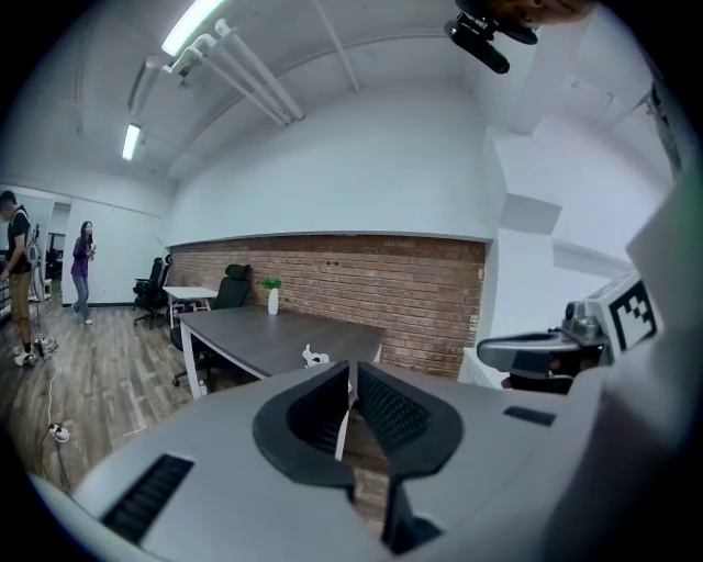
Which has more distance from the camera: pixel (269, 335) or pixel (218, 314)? Pixel (218, 314).
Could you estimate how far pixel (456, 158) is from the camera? 89.7 cm.
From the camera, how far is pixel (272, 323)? 99.8 cm.
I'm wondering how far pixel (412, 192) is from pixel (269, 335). 122.5 cm.
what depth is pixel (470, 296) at 98.3 cm.
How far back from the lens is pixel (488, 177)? 81.9 cm.
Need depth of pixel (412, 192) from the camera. 99.6 cm.
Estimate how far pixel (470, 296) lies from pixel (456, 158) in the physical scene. 97.7 cm.
